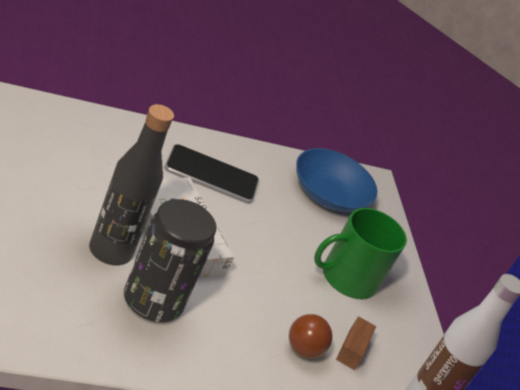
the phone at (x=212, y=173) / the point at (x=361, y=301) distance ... 1ft
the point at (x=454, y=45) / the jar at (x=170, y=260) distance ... 9ft
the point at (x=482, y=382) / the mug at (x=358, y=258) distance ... 2ft
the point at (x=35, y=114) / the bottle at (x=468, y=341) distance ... 2ft
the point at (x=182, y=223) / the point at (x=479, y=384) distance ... 3ft
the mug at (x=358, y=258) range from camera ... 4ft
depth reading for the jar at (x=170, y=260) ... 4ft
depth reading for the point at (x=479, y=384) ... 6ft
